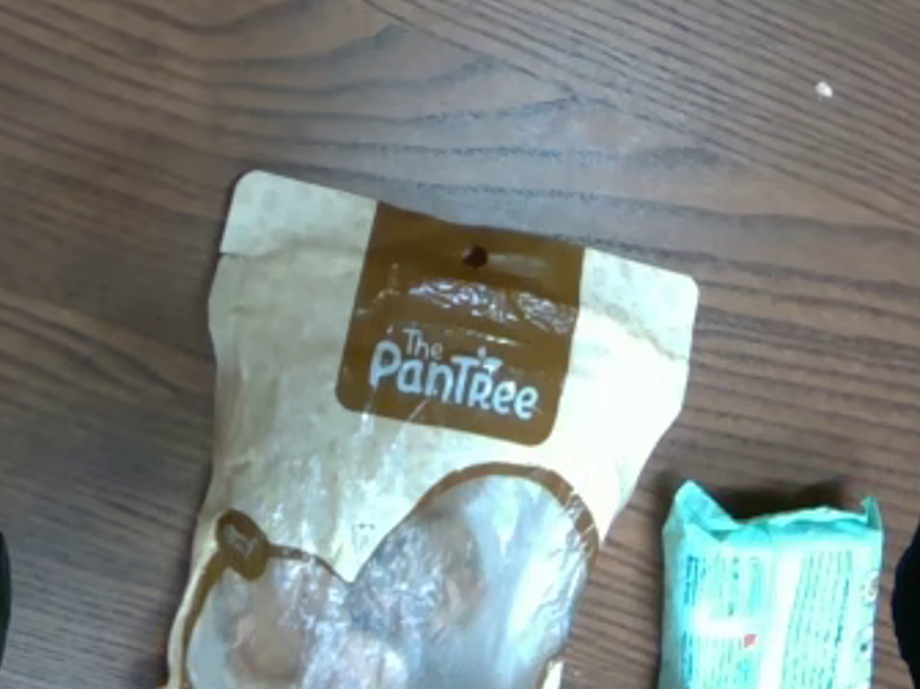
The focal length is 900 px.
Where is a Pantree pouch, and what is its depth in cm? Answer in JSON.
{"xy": [454, 358], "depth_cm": 27.0}
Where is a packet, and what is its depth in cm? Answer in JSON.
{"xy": [770, 577], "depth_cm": 28.9}
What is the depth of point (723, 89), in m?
0.306
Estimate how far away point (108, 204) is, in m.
0.283
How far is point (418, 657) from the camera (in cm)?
27.7
